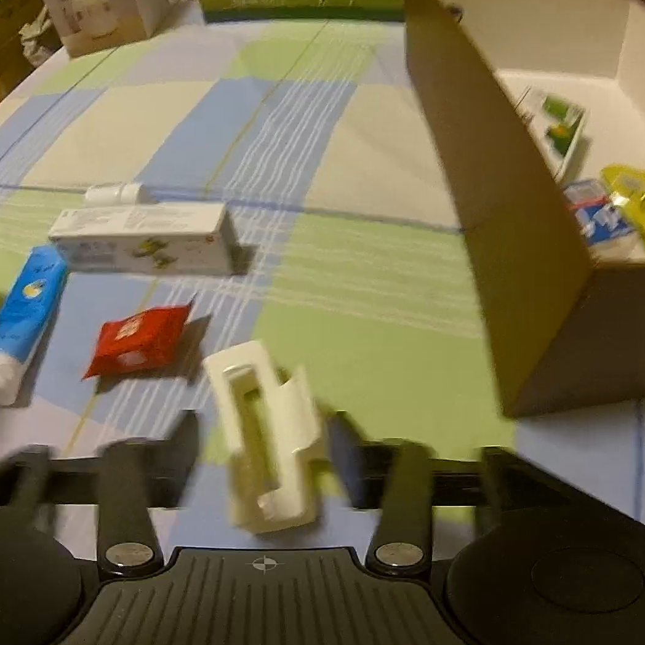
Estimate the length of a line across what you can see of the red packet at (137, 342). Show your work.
Physical size ≈ 3.1 cm
Endpoints: (134, 315), (141, 373)
Apparent size = √((141 - 134)² + (373 - 315)²) = 58 px
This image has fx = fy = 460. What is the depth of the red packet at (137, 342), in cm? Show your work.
Distance = focal length · physical size / apparent size = 460 · 3.1 / 58 = 24.6 cm
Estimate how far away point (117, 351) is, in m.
0.231
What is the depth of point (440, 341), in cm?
22.7
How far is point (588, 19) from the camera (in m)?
0.284
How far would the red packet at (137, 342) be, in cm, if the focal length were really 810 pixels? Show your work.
Distance = focal length · physical size / apparent size = 810 · 3.1 / 58 = 43.3 cm
